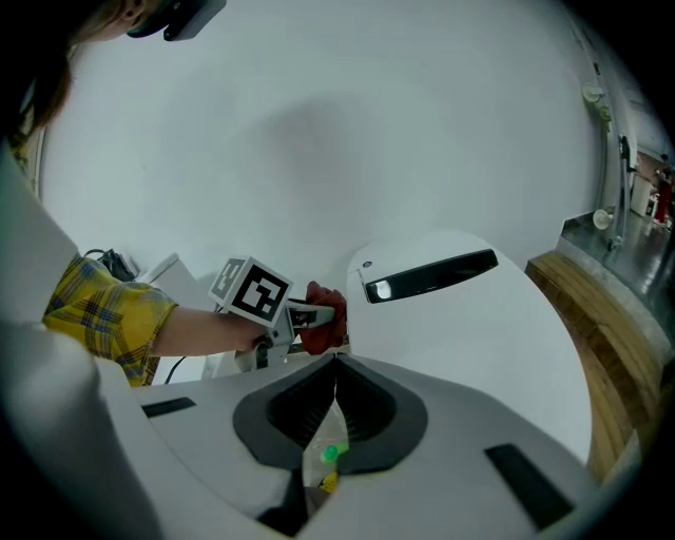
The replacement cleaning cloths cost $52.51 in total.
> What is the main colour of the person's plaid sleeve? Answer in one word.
Yellow
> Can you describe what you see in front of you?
A person in a plaid shirt is using a hand-held gripper with a marker cube next to a smooth white fixture with a dark glossy strip, in front of a plain wall.
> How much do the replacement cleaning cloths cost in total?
$52.51 in total
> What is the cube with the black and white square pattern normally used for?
It is used to help cameras track position and orientation.
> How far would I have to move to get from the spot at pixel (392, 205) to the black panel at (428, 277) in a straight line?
24.2 cm
